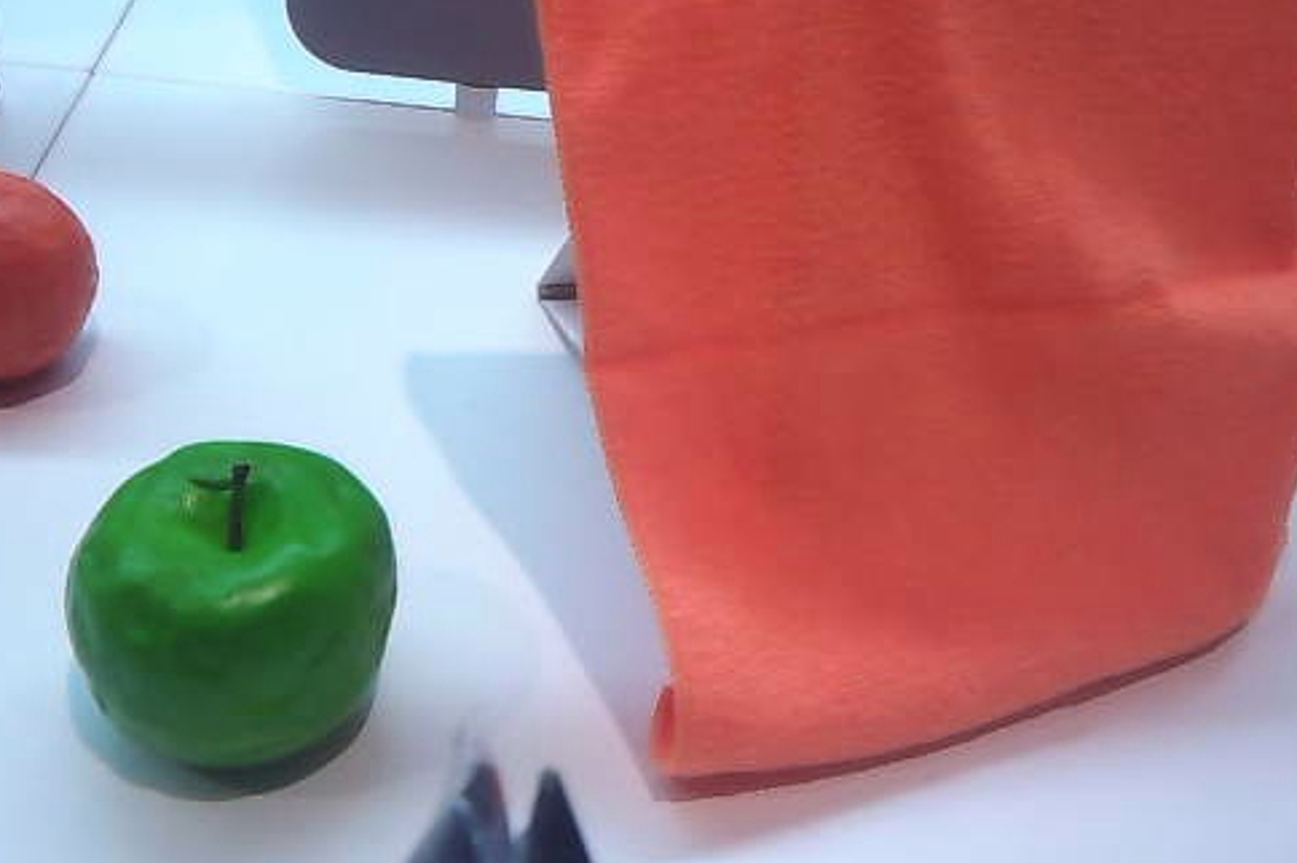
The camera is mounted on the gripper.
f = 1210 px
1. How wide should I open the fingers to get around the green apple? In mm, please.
78 mm
